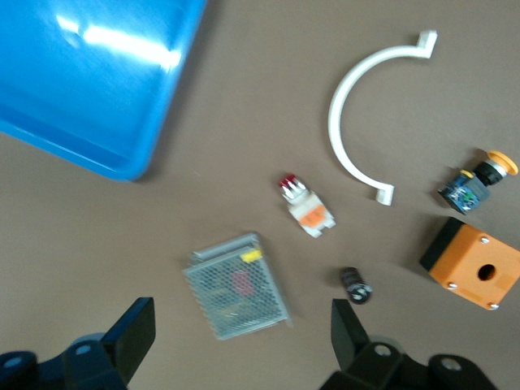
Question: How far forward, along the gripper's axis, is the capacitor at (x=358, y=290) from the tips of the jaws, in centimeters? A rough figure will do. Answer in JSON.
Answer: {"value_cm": 21}

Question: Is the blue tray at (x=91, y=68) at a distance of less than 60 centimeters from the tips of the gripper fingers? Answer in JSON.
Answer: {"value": true}

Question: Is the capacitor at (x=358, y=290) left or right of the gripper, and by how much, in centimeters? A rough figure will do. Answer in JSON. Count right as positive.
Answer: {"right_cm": 13}

